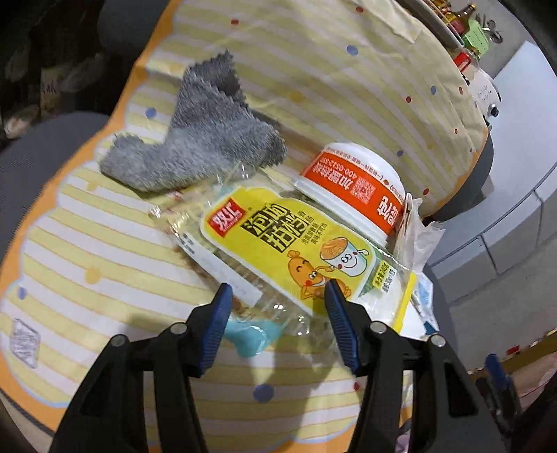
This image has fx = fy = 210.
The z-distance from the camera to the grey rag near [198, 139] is 8.3 in.
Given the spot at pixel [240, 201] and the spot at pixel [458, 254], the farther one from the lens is the spot at pixel [458, 254].
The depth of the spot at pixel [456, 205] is 14.0 in.
